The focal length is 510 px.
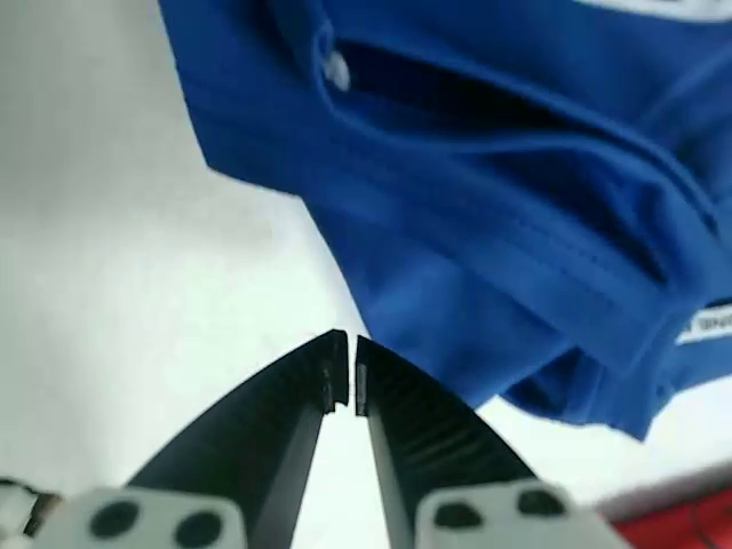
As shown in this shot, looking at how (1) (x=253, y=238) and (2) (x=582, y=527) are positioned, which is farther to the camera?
(1) (x=253, y=238)

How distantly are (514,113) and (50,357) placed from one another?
0.545 feet

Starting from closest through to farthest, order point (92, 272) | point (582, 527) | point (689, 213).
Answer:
point (582, 527), point (689, 213), point (92, 272)

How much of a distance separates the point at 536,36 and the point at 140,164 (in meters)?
0.107

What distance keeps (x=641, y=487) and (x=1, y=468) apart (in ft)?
0.797

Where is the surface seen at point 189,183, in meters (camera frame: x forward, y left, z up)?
(0.143, 0.052, 0.025)

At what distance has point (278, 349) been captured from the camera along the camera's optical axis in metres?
0.168

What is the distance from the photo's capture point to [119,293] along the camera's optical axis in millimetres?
162

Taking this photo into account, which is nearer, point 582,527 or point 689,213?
point 582,527

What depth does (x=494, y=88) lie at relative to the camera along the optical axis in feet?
0.402

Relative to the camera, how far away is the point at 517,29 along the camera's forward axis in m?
0.119

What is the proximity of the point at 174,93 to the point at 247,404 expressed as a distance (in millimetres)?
82

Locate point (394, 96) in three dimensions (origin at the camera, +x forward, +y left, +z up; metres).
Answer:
(0.126, -0.004, 0.044)

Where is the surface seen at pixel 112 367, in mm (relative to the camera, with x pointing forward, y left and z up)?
(176, 89, -31)

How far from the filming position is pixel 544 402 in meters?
0.147

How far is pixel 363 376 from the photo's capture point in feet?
0.394

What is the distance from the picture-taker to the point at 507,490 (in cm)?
7.7

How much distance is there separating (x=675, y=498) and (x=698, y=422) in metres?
0.036

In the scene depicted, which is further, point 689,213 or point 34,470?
point 34,470

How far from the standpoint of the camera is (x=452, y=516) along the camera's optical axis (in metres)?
0.074

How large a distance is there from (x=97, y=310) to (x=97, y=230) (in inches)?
1.13

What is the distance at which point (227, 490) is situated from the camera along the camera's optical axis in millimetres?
80

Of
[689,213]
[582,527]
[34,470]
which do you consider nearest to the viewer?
[582,527]
